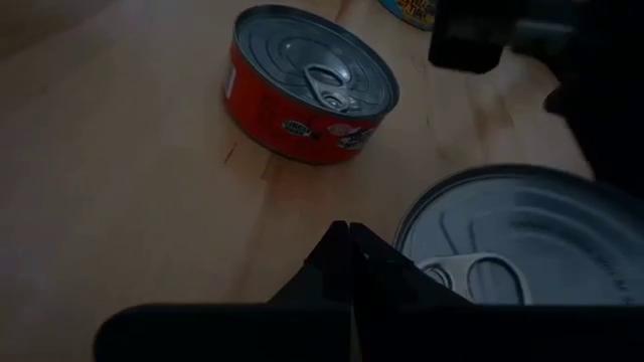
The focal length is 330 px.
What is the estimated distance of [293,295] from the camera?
61 mm

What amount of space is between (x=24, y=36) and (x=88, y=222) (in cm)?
9.5

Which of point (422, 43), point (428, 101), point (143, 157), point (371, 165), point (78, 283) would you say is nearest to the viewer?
point (78, 283)

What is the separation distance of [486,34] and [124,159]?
151mm

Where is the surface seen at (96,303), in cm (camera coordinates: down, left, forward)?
(3.3, 6.3, 8.9)

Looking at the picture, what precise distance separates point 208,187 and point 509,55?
47.3cm

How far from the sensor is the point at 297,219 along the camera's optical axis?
13.3 cm

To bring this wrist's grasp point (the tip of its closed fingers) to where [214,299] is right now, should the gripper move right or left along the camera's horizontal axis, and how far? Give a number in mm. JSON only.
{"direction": "left", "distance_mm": 45}

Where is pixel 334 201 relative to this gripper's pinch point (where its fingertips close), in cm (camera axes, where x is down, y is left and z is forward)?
(-1.1, 0.5, 3.8)

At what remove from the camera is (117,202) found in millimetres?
108

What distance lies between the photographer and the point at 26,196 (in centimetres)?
9.8

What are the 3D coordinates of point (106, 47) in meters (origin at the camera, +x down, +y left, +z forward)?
(-0.063, 0.101, 0.149)

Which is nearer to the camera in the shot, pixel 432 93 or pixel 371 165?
pixel 371 165

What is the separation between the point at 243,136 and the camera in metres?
0.150

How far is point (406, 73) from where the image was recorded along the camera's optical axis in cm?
26.6

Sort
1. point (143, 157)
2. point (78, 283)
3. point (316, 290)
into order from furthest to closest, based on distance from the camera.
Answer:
1. point (143, 157)
2. point (78, 283)
3. point (316, 290)

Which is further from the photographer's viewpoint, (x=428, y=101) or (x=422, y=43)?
(x=422, y=43)

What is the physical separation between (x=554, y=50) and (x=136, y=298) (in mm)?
161

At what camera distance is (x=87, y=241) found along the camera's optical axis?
97mm

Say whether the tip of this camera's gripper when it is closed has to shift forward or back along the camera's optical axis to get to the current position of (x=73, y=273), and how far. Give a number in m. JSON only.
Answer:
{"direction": "back", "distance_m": 0.019}

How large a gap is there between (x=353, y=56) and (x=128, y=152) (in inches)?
4.59

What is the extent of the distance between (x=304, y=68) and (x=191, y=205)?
7.8cm

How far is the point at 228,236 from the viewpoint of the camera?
0.383ft

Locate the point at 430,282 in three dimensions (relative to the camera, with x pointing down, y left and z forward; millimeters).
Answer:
(20, -22, 67)

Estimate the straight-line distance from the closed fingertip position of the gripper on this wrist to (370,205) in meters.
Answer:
0.049

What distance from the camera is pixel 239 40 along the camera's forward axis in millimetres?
141

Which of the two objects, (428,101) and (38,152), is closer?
(38,152)
